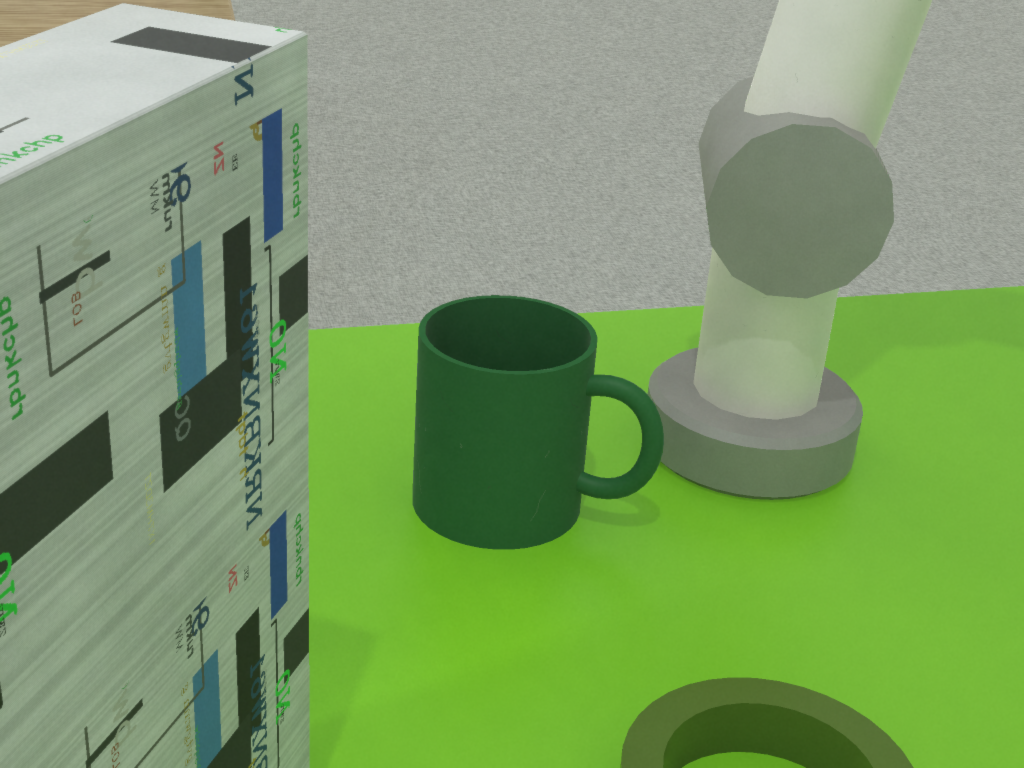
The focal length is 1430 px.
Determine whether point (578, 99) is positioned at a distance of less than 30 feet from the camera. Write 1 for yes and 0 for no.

1

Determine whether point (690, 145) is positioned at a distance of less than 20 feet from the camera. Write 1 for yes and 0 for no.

1

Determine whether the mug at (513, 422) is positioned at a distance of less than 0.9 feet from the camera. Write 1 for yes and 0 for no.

0

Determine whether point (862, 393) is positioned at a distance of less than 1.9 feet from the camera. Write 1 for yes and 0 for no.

0

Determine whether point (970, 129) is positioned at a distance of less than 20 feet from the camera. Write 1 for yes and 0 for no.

1

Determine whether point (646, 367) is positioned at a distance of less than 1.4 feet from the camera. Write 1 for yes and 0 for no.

0

